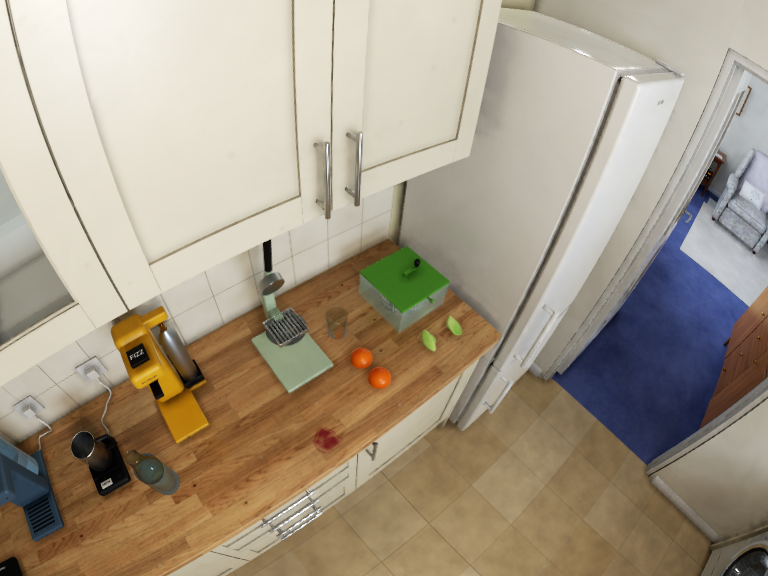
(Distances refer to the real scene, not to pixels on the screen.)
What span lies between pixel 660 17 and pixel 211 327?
1.900 metres

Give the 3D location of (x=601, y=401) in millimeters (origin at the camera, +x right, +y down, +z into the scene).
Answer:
(1369, 714, 2190)

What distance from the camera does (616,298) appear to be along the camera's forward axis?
1762 mm

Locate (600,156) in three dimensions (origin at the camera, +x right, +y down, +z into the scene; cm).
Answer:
(51.5, -31.3, 82.0)

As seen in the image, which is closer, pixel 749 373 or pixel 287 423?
pixel 287 423

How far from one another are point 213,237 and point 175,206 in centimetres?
10.1

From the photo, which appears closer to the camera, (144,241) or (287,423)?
(144,241)

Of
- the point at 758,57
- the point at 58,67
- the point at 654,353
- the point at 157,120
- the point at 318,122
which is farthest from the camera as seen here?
the point at 654,353

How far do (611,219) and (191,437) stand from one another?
154.3 centimetres

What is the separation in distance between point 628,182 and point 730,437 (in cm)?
139.1

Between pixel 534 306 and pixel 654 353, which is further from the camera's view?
pixel 654 353

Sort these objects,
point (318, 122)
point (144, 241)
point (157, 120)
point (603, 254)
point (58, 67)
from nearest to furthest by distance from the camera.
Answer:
point (58, 67)
point (157, 120)
point (144, 241)
point (318, 122)
point (603, 254)

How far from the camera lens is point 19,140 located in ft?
1.075

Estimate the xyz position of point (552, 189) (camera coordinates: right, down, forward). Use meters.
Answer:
(0.448, -0.262, 0.976)

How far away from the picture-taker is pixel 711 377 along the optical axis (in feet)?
7.625

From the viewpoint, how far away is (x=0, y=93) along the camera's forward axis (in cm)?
27.4

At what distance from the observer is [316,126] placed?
0.661m

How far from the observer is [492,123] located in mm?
1024

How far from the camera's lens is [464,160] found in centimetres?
117.4

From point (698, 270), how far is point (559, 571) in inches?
128.00

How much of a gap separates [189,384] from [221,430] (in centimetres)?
17.8

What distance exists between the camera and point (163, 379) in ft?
3.276

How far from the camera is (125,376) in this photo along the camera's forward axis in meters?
1.102
